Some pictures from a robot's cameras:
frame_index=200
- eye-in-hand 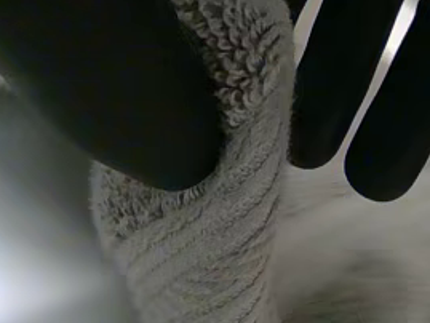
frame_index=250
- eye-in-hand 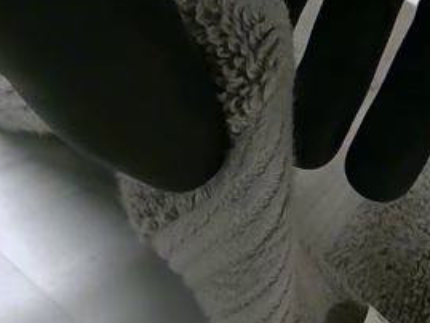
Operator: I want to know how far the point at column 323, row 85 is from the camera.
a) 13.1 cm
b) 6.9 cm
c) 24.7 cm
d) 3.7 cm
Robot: a
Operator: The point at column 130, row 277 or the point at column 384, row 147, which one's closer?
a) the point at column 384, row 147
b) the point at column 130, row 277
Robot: a
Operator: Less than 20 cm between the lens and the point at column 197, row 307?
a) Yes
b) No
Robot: a
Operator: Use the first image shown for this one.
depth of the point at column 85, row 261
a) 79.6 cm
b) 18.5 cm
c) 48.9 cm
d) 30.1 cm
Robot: b
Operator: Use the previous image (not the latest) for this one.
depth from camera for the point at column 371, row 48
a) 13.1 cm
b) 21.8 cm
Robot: a
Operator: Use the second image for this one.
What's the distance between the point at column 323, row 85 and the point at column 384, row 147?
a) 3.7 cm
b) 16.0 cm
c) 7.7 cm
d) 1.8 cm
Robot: d
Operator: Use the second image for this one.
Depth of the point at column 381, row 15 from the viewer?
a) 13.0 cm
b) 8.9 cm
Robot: a
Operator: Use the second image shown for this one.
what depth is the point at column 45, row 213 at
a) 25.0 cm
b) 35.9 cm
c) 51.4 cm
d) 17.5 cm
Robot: d
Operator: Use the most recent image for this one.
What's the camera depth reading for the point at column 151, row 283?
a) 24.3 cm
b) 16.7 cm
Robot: b
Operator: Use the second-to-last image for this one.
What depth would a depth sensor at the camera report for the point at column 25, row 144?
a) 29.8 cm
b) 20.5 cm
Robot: b
